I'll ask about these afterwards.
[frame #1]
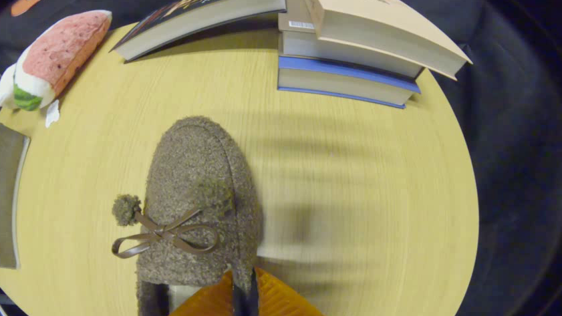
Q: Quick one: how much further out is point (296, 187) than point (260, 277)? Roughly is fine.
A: Depth difference is 0.07 metres.
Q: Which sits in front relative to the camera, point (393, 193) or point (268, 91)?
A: Looks like point (393, 193).
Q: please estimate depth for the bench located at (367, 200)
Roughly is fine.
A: I'd say 0.19 metres.
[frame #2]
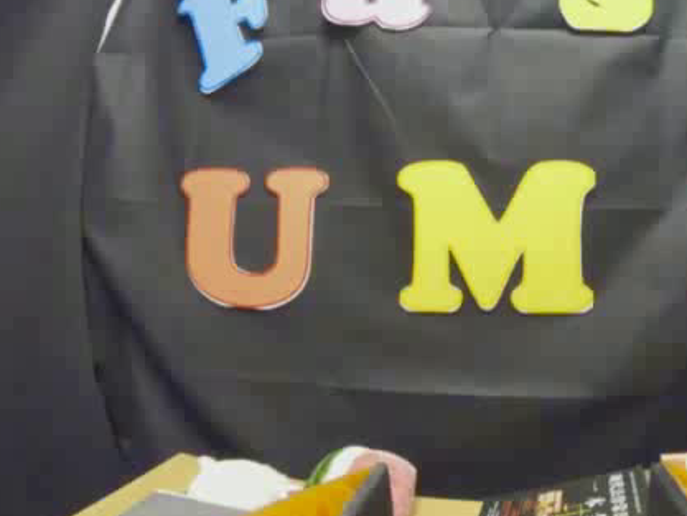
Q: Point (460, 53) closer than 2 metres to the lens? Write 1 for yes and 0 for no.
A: 1
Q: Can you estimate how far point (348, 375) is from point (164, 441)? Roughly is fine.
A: Somewhere around 0.55 metres.
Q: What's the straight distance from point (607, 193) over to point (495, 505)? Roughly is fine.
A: They're about 0.64 metres apart.
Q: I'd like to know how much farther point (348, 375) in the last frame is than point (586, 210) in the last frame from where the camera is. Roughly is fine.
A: 0.16 metres farther.
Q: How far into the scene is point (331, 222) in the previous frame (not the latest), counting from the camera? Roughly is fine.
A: The camera is 0.18 metres from point (331, 222) in the previous frame (not the latest).
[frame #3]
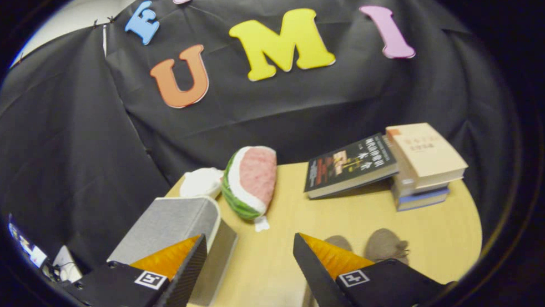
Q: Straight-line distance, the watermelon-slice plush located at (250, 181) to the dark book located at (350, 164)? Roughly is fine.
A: It's about 0.28 metres.
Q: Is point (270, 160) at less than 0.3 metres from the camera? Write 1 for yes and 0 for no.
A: 0
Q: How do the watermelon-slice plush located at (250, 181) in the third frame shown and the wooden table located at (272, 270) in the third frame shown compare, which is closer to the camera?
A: The wooden table is the nearer one.
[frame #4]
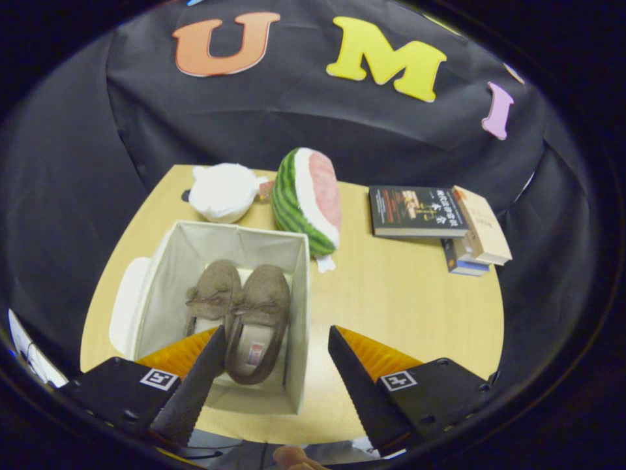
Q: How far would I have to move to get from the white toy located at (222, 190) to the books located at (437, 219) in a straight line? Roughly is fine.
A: They're about 0.52 metres apart.
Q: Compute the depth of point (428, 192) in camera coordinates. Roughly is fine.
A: Close to 0.55 metres.
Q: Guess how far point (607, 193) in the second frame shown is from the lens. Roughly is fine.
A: 0.85 metres from the camera.
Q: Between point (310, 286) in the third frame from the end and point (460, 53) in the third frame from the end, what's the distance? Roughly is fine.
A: Close to 0.60 metres.
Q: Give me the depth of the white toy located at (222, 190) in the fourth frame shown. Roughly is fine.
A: 0.41 metres.
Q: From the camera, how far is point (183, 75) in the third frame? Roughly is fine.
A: The camera is 0.71 metres from point (183, 75) in the third frame.
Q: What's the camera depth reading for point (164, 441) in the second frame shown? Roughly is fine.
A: I'd say 1.17 metres.
